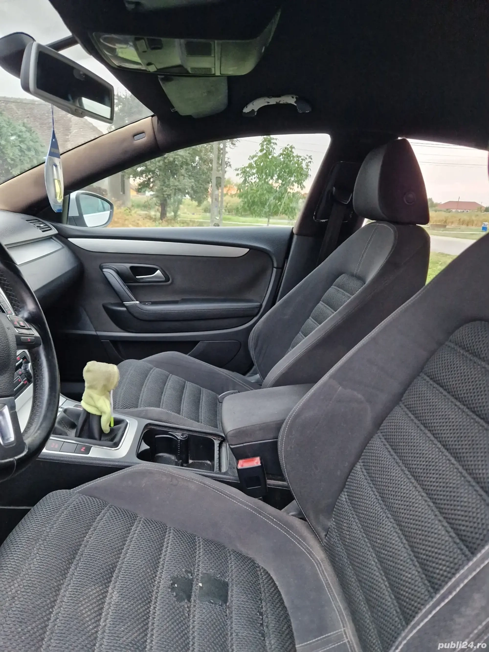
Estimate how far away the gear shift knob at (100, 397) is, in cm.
98.3
